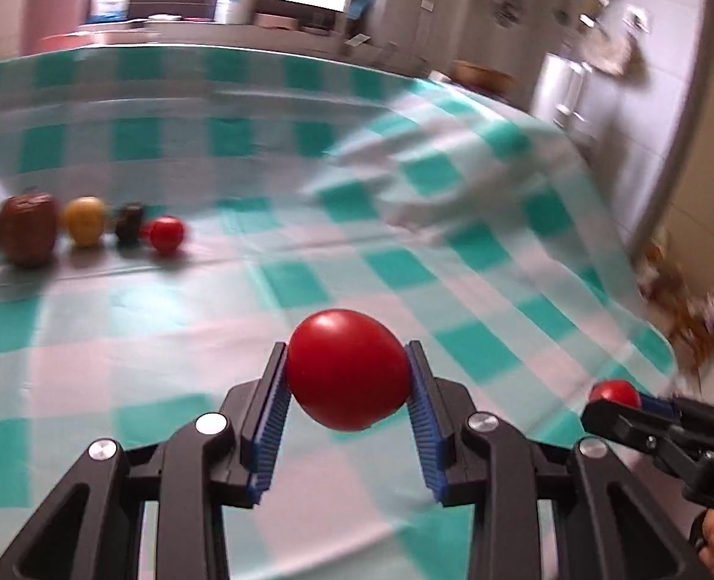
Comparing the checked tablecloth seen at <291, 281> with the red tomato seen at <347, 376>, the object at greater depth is the checked tablecloth.
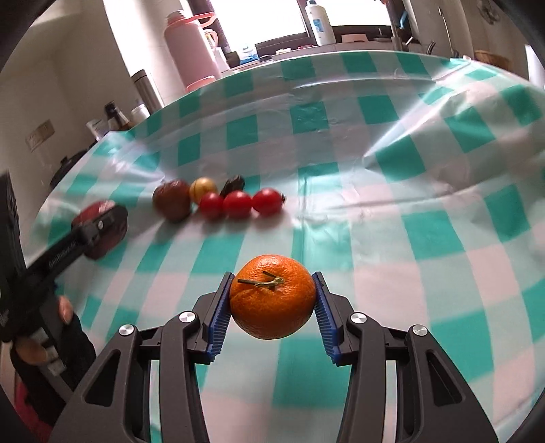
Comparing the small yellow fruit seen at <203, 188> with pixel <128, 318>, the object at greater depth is the small yellow fruit seen at <203, 188>.
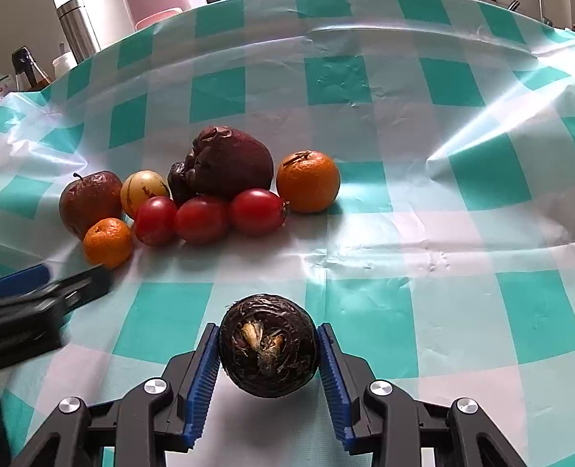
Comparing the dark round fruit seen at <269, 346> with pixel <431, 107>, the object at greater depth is pixel <431, 107>.
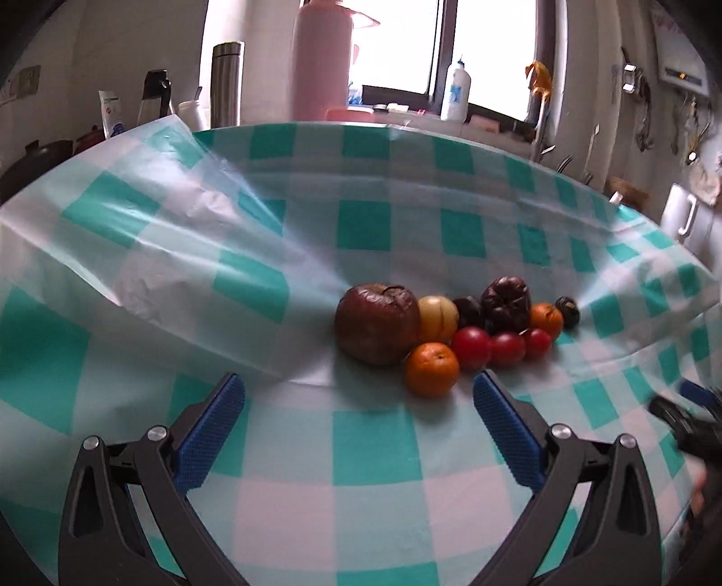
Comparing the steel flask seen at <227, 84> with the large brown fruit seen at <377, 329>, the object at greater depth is the steel flask.
